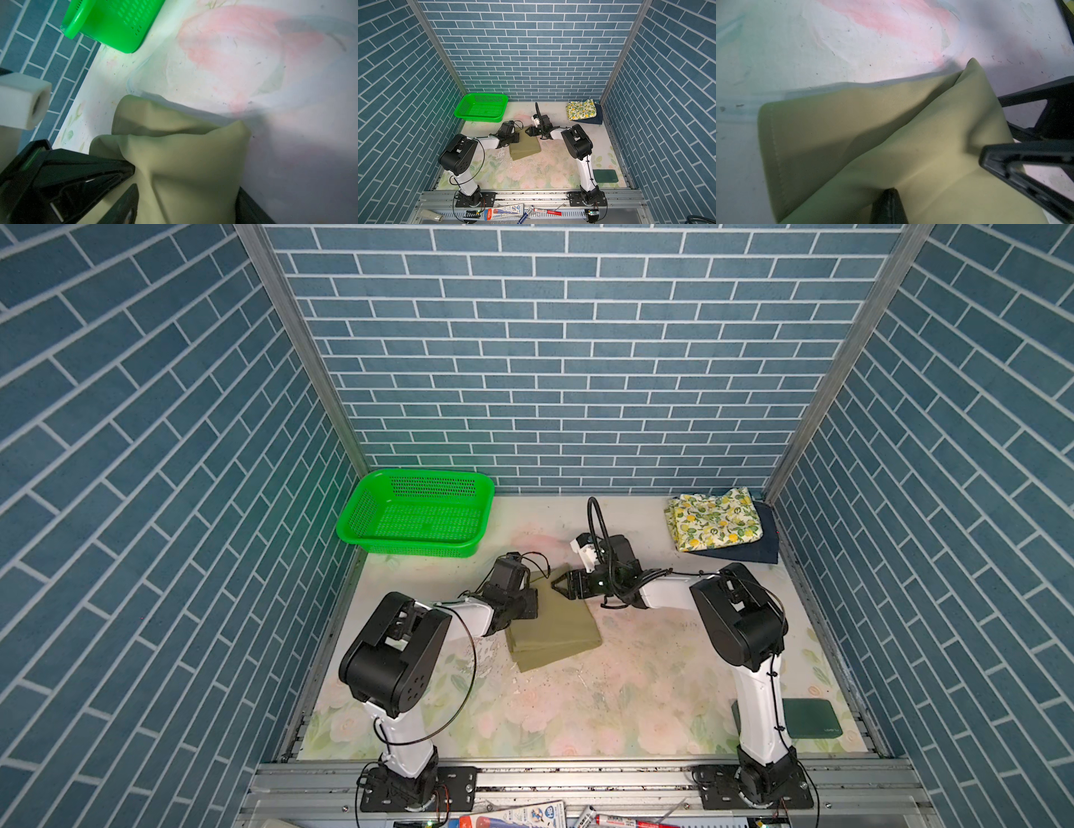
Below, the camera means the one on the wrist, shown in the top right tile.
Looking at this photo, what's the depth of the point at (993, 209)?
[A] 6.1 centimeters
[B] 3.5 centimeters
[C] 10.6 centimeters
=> C
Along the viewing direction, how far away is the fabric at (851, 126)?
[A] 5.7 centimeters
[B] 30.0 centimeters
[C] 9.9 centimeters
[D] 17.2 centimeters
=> C
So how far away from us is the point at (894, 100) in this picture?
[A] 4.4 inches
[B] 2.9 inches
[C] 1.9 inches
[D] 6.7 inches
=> A
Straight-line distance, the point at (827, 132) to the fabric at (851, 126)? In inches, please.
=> 0.7 inches.
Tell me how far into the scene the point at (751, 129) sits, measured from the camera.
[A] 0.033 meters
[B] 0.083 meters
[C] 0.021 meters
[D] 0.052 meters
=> B
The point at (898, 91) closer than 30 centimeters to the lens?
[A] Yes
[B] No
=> A
